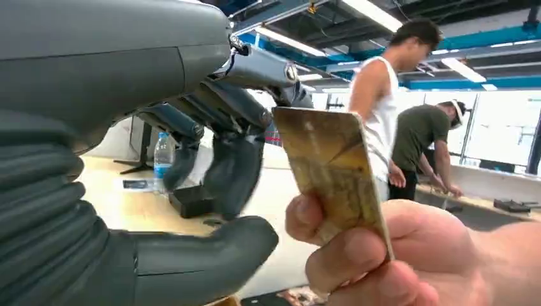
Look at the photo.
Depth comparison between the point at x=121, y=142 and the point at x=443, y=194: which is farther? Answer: point at x=443, y=194
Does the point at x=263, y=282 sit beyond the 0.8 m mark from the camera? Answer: no
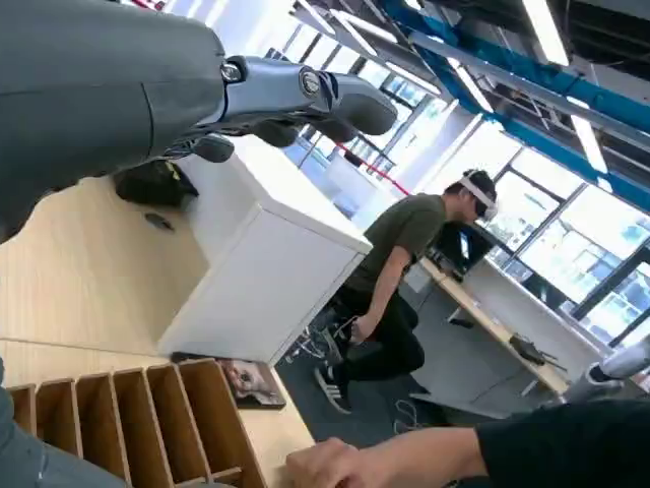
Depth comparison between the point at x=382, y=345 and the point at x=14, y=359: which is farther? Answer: point at x=382, y=345
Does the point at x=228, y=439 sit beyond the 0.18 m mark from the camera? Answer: yes
